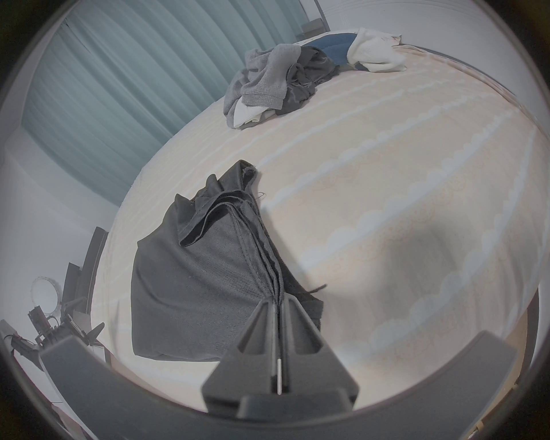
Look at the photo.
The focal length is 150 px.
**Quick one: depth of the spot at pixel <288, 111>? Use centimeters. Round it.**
25

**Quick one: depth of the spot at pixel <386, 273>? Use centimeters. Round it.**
9

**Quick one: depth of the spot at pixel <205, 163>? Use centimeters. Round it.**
30

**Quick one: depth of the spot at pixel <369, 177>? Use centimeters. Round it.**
12

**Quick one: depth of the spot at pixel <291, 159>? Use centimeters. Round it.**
18

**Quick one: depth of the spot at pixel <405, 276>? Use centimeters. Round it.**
8

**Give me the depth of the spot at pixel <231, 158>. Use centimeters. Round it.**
25

